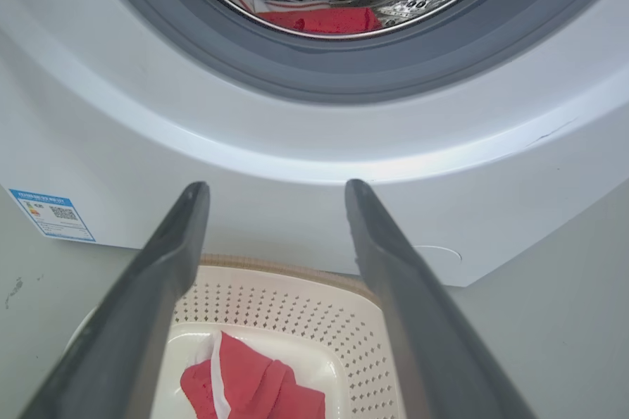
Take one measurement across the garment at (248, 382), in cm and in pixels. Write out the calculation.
Physical size ≈ 13.5 cm
Endpoints: (180, 382), (297, 382)
Apparent size = 297 - 180 = 117 px
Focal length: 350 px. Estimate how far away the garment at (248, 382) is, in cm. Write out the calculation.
Distance from the camera = focal length × physical size / apparent size = 350 × 13.5 / 117 = 40.4 cm
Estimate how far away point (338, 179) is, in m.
0.34
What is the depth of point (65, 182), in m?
0.37
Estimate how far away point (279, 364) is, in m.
0.42
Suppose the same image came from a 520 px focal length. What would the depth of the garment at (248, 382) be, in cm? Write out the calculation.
Distance from the camera = focal length × physical size / apparent size = 520 × 13.5 / 117 = 60.0 cm
